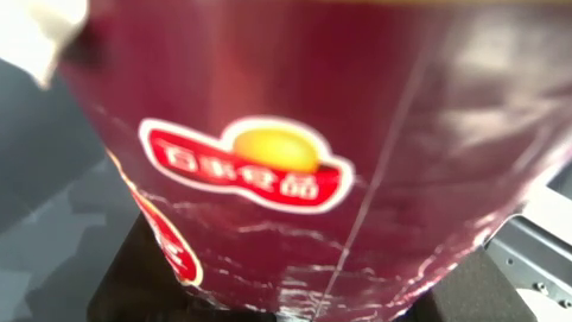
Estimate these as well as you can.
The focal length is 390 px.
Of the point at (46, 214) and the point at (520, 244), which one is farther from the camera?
the point at (520, 244)
